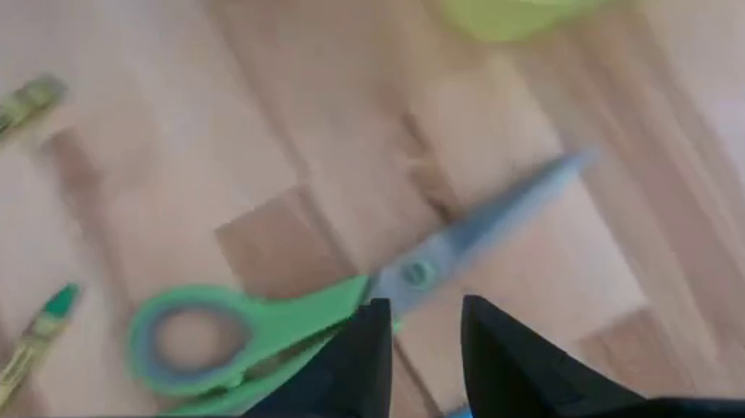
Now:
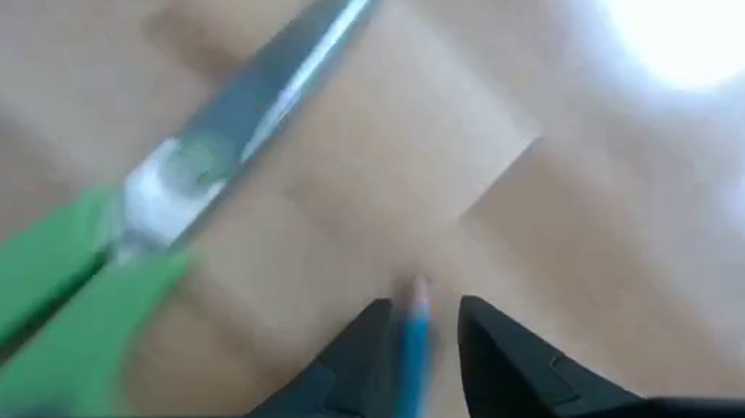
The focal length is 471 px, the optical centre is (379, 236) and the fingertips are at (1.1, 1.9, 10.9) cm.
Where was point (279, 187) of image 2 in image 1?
[470, 288]
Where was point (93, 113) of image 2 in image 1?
[370, 224]
